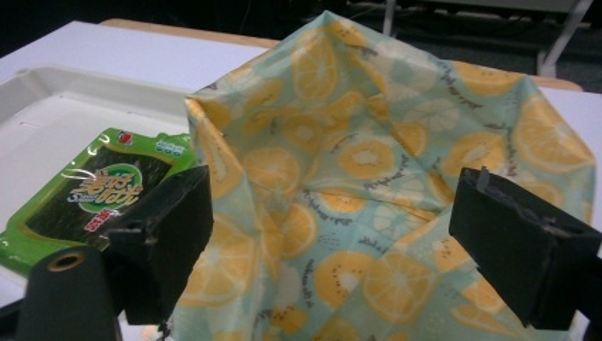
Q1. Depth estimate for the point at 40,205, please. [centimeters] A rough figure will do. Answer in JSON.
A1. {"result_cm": 25}

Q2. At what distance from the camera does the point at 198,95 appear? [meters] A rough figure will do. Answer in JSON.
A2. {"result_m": 0.17}

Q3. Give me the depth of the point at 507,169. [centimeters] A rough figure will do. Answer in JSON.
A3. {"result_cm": 21}

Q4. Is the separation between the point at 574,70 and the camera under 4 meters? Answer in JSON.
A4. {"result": true}

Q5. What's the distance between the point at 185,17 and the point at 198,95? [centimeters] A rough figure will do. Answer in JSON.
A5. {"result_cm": 158}

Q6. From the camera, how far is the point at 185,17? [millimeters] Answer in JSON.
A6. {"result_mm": 1489}

